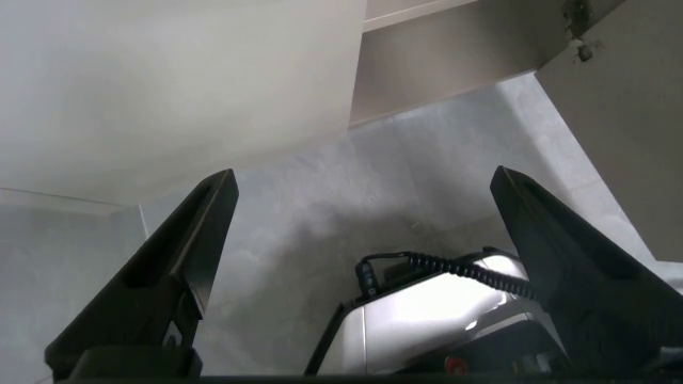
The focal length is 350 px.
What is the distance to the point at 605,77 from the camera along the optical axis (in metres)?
0.514

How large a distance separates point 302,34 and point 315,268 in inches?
20.00

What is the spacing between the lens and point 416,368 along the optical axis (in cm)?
46.7

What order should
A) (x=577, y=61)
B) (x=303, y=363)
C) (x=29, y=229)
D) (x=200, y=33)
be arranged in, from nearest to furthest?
(x=200, y=33) → (x=29, y=229) → (x=577, y=61) → (x=303, y=363)

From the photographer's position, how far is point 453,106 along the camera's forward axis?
2.447ft

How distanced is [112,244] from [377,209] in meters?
0.478

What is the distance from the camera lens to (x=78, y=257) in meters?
0.497

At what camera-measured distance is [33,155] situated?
29.9cm

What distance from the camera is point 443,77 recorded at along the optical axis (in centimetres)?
61.7

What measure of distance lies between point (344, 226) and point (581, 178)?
1.686 feet

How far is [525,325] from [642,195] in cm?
30.5

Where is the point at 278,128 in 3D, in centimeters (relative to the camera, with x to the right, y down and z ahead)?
(-8.3, -9.1, 45.9)

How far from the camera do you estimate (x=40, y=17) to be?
170mm

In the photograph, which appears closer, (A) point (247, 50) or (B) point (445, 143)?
(A) point (247, 50)

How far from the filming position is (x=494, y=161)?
73.9cm

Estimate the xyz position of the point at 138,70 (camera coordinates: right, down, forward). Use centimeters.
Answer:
(-13.8, -8.6, 23.6)

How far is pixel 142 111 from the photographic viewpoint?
29.1 cm

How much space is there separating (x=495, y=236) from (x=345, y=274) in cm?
31.8

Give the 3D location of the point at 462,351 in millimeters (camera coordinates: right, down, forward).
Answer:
(163, 207, 471)

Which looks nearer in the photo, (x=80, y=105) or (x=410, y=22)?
(x=80, y=105)

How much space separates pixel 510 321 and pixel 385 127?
431 mm

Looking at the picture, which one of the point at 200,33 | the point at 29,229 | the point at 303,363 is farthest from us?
the point at 303,363
